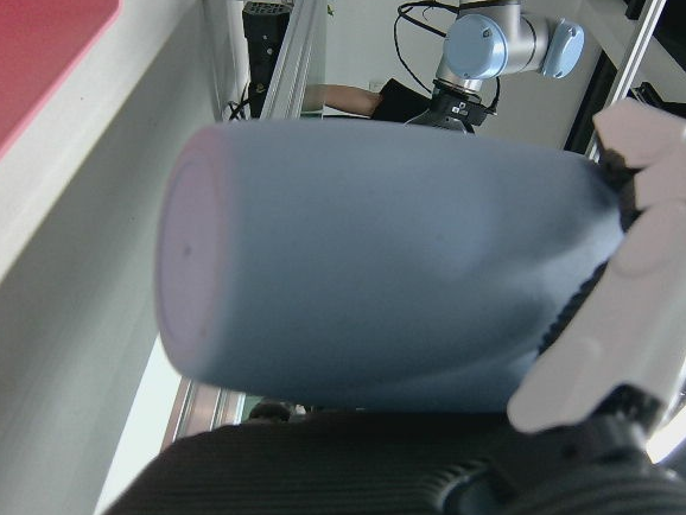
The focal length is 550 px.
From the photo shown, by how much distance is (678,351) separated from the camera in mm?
83

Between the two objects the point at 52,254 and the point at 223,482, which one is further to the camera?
the point at 52,254

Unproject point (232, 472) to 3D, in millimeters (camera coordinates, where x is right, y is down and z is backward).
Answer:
(-20, 38, -96)

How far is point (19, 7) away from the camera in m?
0.380

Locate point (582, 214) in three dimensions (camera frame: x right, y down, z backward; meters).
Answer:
(0.051, -0.009, -0.118)

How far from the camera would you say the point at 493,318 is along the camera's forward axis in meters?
0.108

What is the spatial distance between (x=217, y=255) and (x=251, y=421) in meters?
0.057

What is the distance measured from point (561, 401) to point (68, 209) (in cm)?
51.1

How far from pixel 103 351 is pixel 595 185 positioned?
0.596 metres

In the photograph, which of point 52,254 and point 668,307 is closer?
point 668,307

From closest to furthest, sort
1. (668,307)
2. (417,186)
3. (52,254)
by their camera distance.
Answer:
1. (668,307)
2. (417,186)
3. (52,254)

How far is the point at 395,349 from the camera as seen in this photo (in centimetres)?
11.3

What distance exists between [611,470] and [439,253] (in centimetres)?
4.6

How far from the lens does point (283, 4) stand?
2.748 ft

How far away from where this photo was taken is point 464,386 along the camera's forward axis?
0.113m

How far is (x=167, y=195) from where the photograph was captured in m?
0.123

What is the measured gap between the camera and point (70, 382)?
1.782 ft

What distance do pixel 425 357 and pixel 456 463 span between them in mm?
24

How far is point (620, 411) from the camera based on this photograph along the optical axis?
0.267ft

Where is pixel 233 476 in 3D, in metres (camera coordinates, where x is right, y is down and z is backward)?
(-0.019, 0.038, -0.094)

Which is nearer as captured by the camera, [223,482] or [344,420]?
[223,482]

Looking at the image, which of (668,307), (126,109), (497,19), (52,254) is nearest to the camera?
(668,307)

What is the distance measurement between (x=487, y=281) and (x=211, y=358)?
55 mm
